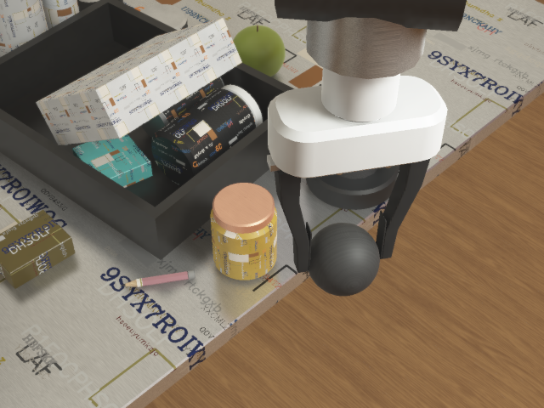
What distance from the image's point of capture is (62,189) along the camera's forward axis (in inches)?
45.32

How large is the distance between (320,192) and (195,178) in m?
0.172

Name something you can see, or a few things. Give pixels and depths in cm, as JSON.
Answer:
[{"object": "jar", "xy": [204, 133], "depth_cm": 112.0}]

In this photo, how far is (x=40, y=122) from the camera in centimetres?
125.7

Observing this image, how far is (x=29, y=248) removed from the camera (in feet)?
3.445

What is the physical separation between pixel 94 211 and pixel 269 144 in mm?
595

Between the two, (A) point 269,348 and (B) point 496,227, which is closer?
(A) point 269,348

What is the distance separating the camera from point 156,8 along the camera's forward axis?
1.411m

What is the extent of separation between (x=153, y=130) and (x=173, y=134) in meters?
0.116

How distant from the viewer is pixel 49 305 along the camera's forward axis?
1.028 metres

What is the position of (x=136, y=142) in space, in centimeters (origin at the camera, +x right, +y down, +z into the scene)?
(-19.3, -8.8, 122.8)

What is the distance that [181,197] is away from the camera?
3.442 feet

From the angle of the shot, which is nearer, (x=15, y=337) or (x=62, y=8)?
(x=15, y=337)

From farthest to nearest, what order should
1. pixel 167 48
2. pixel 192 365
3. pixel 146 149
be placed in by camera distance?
pixel 146 149, pixel 167 48, pixel 192 365

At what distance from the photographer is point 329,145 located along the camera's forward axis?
54.7 cm

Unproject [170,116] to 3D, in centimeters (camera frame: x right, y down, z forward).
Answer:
(-14.0, -12.0, 118.7)

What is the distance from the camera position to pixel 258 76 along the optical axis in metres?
1.219

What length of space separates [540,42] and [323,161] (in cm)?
96.9
